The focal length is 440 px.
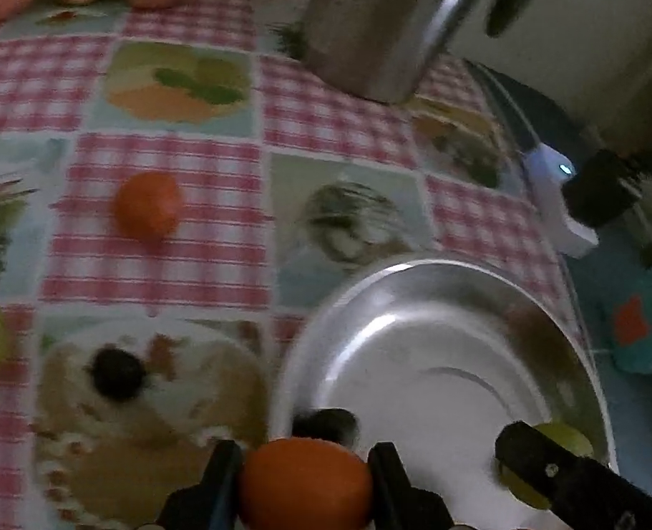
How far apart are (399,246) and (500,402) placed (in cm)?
12.1

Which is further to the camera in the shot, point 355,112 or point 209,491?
point 355,112

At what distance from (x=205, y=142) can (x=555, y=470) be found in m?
0.264

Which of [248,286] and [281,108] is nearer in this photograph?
[248,286]

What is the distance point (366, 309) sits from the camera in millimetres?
229

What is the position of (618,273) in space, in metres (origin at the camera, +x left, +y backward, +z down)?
(-0.317, -0.401, -0.003)

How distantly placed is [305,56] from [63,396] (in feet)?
1.072

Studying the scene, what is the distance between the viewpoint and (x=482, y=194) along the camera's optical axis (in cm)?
35.3

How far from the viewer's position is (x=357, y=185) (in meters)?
0.301

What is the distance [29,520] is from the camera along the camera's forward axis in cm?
13.4

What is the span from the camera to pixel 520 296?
265 millimetres

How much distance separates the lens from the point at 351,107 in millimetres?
349

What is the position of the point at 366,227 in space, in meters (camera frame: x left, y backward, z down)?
(-0.026, -0.284, -0.025)

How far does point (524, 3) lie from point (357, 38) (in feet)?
0.446

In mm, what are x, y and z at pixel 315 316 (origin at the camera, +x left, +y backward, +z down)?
(5, -200, 23)

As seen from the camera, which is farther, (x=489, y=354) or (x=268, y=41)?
(x=268, y=41)

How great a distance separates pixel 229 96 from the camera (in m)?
0.305

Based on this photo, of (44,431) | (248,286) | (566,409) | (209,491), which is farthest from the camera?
(566,409)

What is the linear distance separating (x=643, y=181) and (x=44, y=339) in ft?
2.339

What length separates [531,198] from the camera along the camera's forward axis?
0.385 m

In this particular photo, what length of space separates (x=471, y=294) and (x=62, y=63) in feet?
1.117

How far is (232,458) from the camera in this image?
4.04 inches

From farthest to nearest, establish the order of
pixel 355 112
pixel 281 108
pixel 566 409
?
pixel 355 112
pixel 281 108
pixel 566 409
